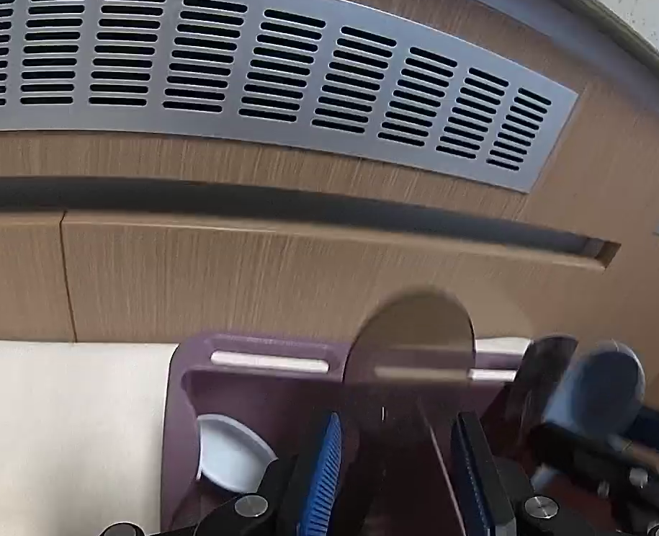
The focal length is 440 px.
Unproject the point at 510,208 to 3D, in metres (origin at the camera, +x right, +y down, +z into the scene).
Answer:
(0.123, -0.043, 0.286)

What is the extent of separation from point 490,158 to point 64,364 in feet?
0.968

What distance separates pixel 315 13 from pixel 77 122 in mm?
122

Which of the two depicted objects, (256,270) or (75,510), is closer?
(75,510)

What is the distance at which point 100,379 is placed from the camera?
0.239 meters

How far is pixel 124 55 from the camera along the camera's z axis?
0.554 feet

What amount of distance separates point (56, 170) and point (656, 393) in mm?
898

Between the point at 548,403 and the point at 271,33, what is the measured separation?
20.4cm

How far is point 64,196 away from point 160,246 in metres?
0.064

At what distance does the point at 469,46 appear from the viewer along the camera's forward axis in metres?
0.206

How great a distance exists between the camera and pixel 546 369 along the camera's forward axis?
0.165m

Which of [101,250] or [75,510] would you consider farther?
[101,250]

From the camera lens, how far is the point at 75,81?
16.7cm

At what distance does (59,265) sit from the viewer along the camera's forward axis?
0.734ft

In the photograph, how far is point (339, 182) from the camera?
24.2cm

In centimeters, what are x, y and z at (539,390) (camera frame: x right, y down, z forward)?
(8.8, 5.1, 16.6)

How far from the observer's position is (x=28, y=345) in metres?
0.239

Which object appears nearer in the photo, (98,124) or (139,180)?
(98,124)

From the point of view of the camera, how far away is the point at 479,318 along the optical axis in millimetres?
350

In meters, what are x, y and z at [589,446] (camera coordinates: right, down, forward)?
(0.093, 0.064, 0.131)

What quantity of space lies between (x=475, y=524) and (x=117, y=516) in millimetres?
185
